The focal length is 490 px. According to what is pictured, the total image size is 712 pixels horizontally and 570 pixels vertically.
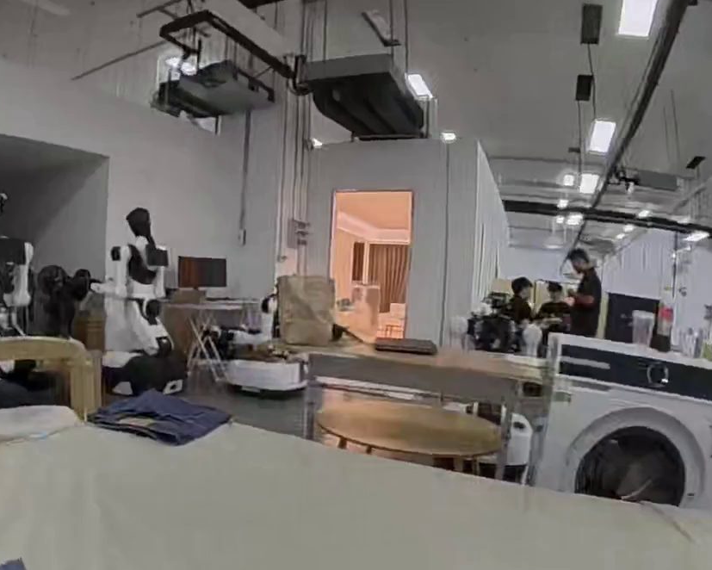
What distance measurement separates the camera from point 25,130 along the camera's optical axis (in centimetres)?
376.6

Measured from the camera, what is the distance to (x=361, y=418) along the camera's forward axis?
1880 mm

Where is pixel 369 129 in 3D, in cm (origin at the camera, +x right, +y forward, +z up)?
(22.8, 640.8, 206.2)

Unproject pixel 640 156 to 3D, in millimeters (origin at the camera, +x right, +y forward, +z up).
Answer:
(4956, 7714, 2477)

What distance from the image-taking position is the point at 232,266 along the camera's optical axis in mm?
6471

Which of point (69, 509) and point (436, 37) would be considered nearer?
point (69, 509)

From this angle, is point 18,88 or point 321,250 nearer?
point 18,88

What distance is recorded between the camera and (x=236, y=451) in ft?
3.041

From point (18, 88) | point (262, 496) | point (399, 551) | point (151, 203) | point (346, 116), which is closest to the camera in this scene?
point (399, 551)

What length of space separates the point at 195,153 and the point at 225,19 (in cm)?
234.2

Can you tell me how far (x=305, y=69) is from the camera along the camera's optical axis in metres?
5.558

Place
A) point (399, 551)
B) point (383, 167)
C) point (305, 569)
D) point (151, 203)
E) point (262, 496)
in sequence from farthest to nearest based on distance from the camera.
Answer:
1. point (383, 167)
2. point (151, 203)
3. point (262, 496)
4. point (399, 551)
5. point (305, 569)

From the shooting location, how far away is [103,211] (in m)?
4.704

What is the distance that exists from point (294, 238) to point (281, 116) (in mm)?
1675

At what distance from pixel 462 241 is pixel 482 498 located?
570.4 centimetres

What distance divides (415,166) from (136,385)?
4.620m

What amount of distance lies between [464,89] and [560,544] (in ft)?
29.478

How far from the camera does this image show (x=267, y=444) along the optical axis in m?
1.014

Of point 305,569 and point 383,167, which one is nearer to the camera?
point 305,569

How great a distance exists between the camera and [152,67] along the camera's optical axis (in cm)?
591.7

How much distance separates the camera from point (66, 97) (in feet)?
13.755

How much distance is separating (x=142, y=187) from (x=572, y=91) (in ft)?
23.279

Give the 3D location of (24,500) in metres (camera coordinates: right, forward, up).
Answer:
(-0.491, 0.559, -0.301)
